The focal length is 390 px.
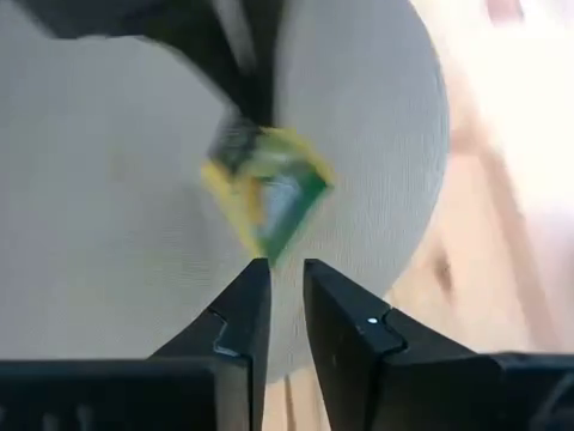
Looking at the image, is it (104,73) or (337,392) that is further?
(104,73)

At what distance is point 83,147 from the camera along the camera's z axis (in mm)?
222

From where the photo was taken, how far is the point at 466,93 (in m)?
0.24

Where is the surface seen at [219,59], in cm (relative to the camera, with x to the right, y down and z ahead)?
(-2.3, -5.3, 13.2)

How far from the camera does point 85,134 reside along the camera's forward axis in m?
0.23

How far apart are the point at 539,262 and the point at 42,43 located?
1.080ft

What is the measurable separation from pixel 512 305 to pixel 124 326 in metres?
0.19

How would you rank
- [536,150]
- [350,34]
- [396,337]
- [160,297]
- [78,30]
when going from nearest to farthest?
1. [396,337]
2. [78,30]
3. [160,297]
4. [536,150]
5. [350,34]

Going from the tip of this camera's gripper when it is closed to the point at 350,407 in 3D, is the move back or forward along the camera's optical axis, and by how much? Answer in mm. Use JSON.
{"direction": "back", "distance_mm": 35}

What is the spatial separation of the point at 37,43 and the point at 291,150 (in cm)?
21.0

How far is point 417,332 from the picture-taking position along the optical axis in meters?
0.07

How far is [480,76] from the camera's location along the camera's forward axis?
24.8cm

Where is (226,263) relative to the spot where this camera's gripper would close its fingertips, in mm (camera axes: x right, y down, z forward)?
(-33, 7, 90)

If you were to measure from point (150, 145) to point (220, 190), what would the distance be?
0.207 feet

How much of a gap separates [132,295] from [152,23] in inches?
5.17

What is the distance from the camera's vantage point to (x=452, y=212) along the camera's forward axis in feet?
0.70

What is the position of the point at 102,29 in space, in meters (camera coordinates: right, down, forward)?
(-0.055, -0.055, 0.110)

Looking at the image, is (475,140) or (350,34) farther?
(350,34)

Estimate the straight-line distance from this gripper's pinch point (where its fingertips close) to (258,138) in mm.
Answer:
86

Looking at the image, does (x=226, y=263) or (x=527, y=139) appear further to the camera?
(x=527, y=139)

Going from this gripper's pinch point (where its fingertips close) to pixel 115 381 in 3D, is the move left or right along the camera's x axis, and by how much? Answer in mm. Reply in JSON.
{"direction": "left", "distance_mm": 17}

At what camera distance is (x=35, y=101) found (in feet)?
0.77

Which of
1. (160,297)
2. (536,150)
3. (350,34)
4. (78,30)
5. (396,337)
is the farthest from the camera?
(350,34)

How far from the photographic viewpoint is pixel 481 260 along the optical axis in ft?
0.67

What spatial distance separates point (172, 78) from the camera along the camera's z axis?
242 millimetres

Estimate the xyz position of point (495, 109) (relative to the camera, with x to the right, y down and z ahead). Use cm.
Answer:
(12.3, -6.3, 23.9)

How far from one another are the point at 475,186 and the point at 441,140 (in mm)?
32
